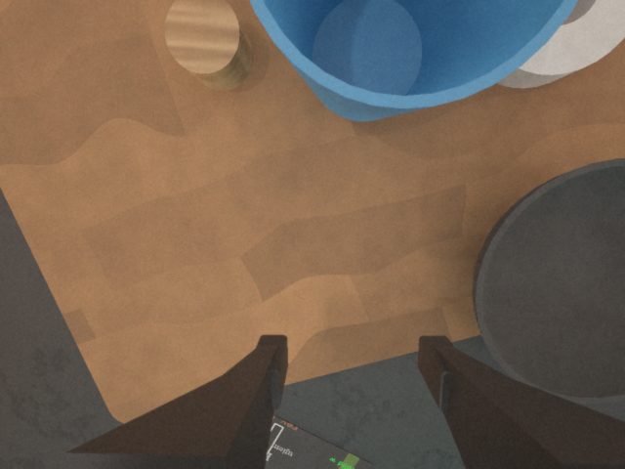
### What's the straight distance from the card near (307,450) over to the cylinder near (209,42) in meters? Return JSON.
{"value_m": 0.237}

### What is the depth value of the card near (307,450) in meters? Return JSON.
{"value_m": 0.193}

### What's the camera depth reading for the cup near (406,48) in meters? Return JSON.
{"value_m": 0.144}

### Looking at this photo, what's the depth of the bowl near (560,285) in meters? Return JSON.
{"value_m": 0.162}

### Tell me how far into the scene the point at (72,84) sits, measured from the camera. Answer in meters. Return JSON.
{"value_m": 0.157}

